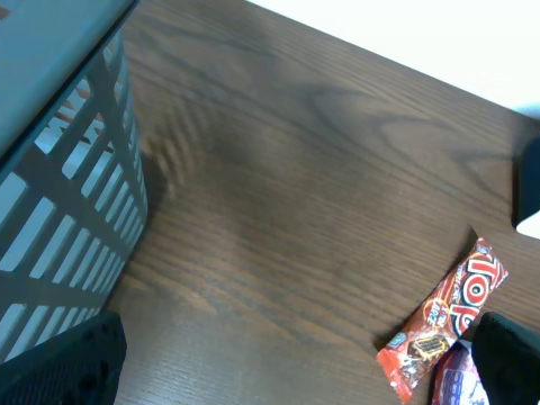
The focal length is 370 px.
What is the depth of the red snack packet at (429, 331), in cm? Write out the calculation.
Actual span ≈ 16.1 cm
Edges: (389, 381), (492, 254)
Span in pixels = √((492 - 389)² + (381 - 254)²) = 164 px
Depth = focal length × actual span / span in pixels = 370 × 16.1 / 164 = 36.3 cm
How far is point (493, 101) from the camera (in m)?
0.471
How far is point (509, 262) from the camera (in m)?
0.399
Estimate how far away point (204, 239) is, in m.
0.342
